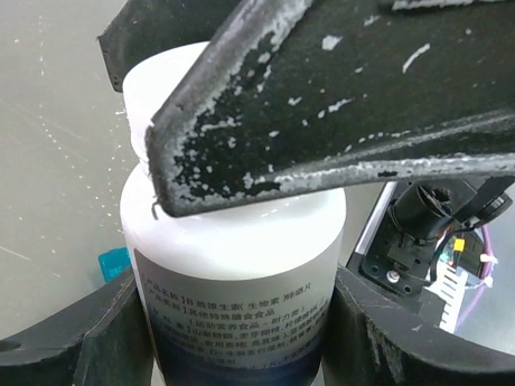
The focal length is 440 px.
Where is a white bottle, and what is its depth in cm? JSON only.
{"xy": [235, 281], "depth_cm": 8.1}
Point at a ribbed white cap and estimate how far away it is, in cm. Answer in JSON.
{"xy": [151, 82], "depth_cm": 7.6}
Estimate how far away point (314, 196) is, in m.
0.087
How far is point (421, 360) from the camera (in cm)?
6.5
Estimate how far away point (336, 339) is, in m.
0.113
